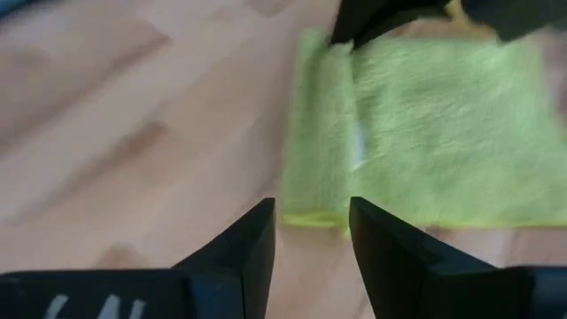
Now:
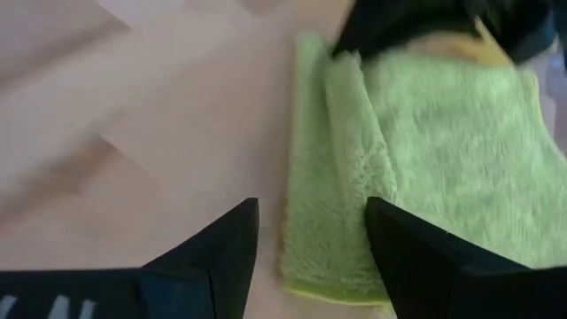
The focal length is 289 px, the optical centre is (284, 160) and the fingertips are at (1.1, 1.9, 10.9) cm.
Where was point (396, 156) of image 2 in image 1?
[378, 126]
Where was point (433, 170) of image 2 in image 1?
[413, 135]
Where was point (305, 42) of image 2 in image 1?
[304, 37]
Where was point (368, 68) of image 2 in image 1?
[357, 54]
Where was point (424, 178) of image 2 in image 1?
[403, 142]
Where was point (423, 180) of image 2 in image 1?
[401, 143]
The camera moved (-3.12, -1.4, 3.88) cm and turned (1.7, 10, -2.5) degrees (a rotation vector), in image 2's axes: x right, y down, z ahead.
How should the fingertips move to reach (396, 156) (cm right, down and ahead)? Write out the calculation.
Match in image 1: (378, 126)
Lens distortion: small
Corrected for the turn = (378, 126) rotated by (-1.7, -10, 2.5) degrees = (326, 139)
Parallax in x = 326 − 396 = -70 px
Pixels from centre = 326 − 284 = 42 px
Depth = (focal length × move right − pixels from centre × move ahead) ÷ parallax = (289 × (-3.12) − 42 × 3.88) ÷ (-70) = (-901.68 − 162.96) ÷ (-70) = -1064.64 ÷ (-70) = 15.2 cm
Right of the camera = (x − centre x) × depth ÷ focal length = (396 − 284) × 15.2 ÷ 289 = 5.9 cm
Down from the camera = (y − centre y) × depth ÷ focal length = (156 − 160) × 15.2 ÷ 289 = -0.2 cm
Offset = (right, down, depth) − fingertips = (5.9, -0.2, 15.2) − (1.1, 1.9, 10.9) = (4.8, -2.1, 4.3) cm
Between the fingers? no
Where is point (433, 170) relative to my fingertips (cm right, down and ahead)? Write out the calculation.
Match in image 1: (413, 135)
Lens distortion: small
Corrected for the turn = (413, 135) rotated by (-1.7, -10, 2.5) degrees = (357, 149)
Parallax in x = 357 − 433 = -76 px
Pixels from centre = 357 − 284 = 73 px
Depth = (focal length × move right − pixels from centre × move ahead) ÷ parallax = (289 × (-3.12) − 73 × 3.88) ÷ (-76) = (-901.68 − 283.24) ÷ (-76) = -1184.92 ÷ (-76) = 15.6 cm
Right of the camera = (x − centre x) × depth ÷ focal length = (433 − 284) × 15.6 ÷ 289 = 8.0 cm
Down from the camera = (y − centre y) × depth ÷ focal length = (170 − 160) × 15.6 ÷ 289 = 0.5 cm
Offset = (right, down, depth) − fingertips = (8.0, 0.5, 15.6) − (1.1, 1.9, 10.9) = (6.9, -1.4, 4.7) cm
Between the fingers? no
